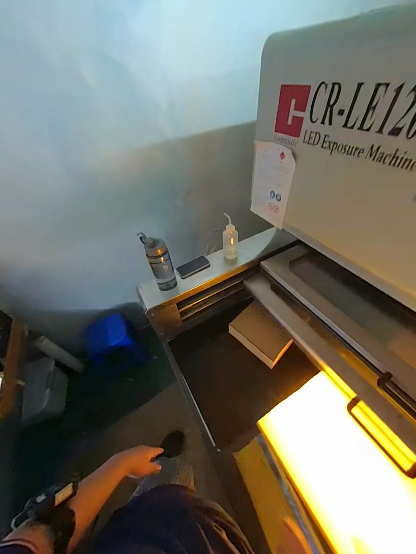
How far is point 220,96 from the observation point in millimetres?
1151

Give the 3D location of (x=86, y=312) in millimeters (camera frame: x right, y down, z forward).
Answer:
(-939, 274, 1526)

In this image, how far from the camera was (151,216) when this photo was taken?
1.52 m

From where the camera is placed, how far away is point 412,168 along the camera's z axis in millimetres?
420

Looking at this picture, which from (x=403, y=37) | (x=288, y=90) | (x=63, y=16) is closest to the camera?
(x=403, y=37)

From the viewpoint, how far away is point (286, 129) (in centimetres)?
63.8

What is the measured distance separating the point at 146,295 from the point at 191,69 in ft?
3.94

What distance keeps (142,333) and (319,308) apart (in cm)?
126.9

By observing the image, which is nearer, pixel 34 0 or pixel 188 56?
pixel 34 0

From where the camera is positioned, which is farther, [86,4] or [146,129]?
[146,129]

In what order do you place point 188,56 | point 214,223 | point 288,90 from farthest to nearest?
point 214,223 > point 188,56 > point 288,90

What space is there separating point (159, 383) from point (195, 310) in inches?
34.31

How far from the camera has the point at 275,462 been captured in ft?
2.25

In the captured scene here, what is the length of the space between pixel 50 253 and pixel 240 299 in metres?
1.27

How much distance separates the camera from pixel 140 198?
4.611 ft

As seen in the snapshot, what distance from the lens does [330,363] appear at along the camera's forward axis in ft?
3.01

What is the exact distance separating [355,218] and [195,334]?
843 mm

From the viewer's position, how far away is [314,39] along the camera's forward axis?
47.9 cm

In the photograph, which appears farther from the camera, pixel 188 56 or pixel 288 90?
pixel 188 56

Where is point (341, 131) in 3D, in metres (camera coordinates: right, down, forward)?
(0.341, -0.373, 0.507)

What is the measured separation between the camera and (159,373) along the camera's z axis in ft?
5.07

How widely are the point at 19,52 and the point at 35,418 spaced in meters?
1.67

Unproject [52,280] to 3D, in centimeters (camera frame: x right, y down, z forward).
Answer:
(-107.5, 2.7, 136.8)
